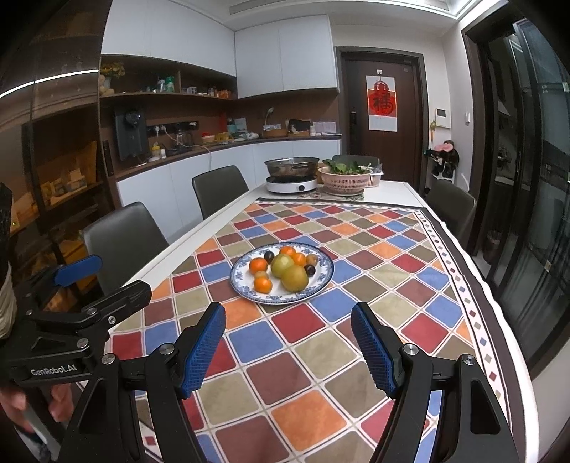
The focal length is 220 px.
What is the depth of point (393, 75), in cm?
169.3
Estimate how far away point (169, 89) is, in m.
1.183
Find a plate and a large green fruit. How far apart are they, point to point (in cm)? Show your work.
Plate: at (240, 277), depth ≈ 45.3 cm
Large green fruit: at (281, 263), depth ≈ 43.2 cm
Difference across the image ≈ 9.4 cm
Depth difference = 45.3 - 43.2 = 2.1 cm
Distance = √(difference across the image² + depth difference²) = √(9.4² + 2.1²) = 9.6 cm
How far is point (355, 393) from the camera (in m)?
0.226
